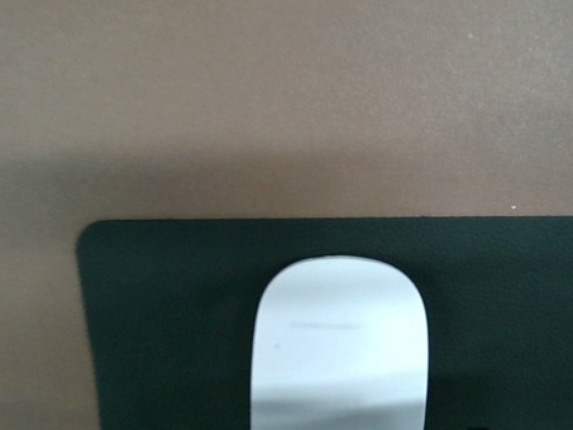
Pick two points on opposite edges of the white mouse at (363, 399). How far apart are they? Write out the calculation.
True span ≈ 5.9 cm
Opposite edges: (251, 399), (425, 399)
Span in pixels = 425 - 251 = 174 px
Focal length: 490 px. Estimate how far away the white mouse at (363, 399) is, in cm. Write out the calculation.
Depth = focal length × true span / span in pixels = 490 × 5.9 / 174 = 16.6 cm
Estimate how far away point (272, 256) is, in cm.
17.2
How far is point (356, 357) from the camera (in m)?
0.165
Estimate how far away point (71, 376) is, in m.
0.179
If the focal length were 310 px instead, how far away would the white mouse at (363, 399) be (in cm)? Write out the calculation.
Depth = focal length × true span / span in pixels = 310 × 5.9 / 174 = 10.5 cm
